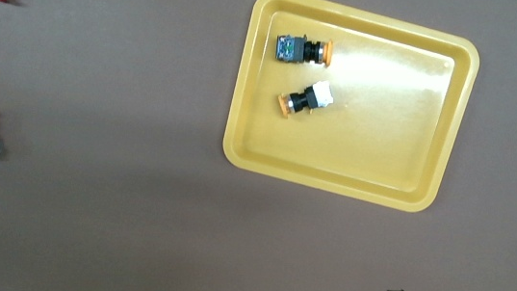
- Tell me how wide the yellow tray at pixel column 377, row 146 is.
[A] 6.5in [B] 13.0in
- B
